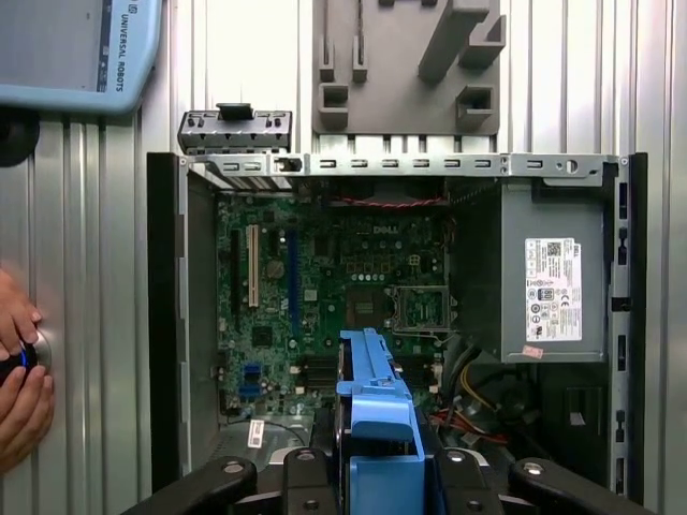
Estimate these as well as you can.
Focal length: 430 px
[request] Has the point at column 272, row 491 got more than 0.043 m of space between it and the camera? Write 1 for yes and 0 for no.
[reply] 1
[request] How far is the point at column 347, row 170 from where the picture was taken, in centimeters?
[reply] roughly 29.9 cm
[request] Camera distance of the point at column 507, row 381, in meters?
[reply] roughly 0.468 m
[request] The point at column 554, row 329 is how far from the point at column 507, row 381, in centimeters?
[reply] roughly 17.2 cm
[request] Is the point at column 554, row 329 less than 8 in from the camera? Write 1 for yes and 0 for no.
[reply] 0
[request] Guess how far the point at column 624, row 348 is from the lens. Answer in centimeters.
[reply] roughly 31.0 cm
